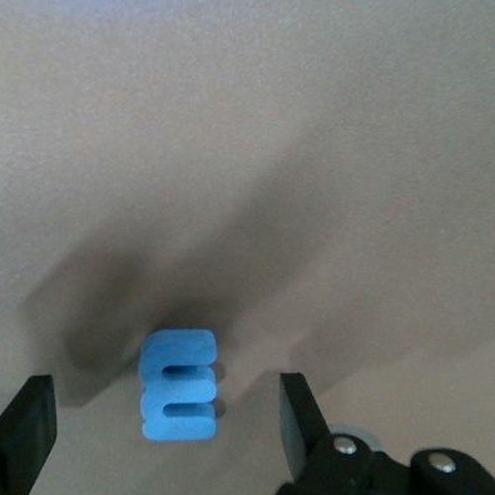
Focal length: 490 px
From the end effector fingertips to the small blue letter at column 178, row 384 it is 1.7 centimeters.
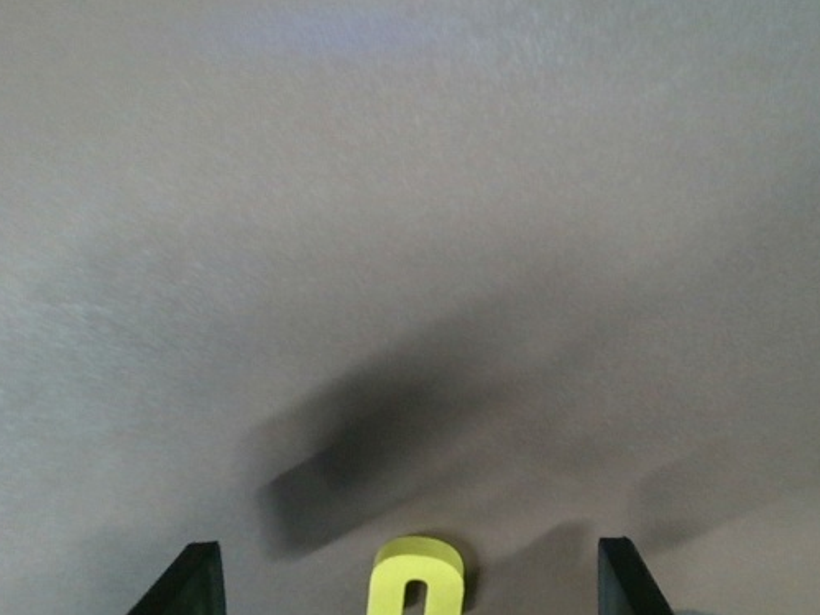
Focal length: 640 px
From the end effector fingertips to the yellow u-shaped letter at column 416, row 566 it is 0.9 centimeters.
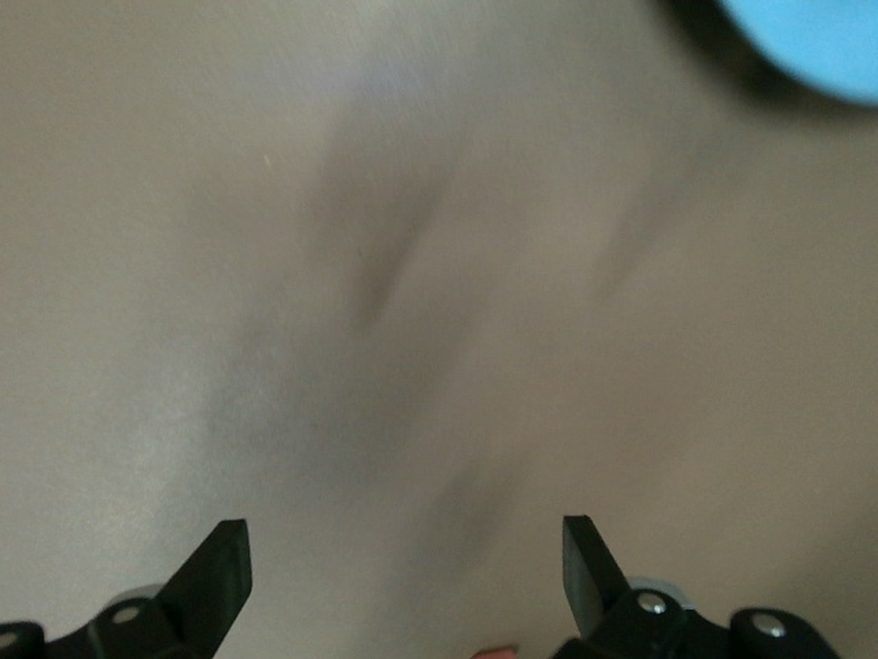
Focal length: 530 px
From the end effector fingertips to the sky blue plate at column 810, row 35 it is 21.6 centimeters.
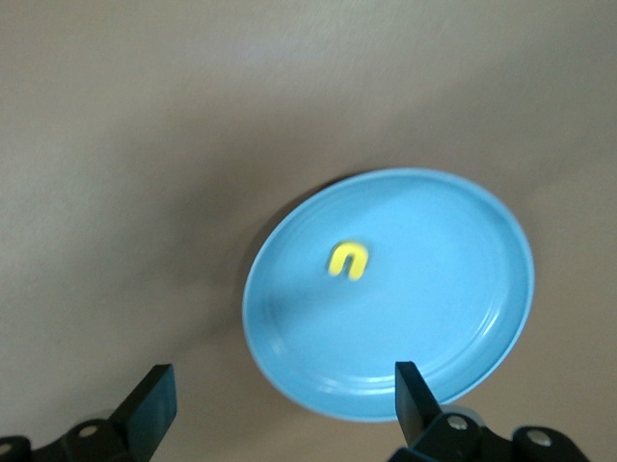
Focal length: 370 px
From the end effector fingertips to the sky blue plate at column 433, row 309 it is 15.4 centimeters.
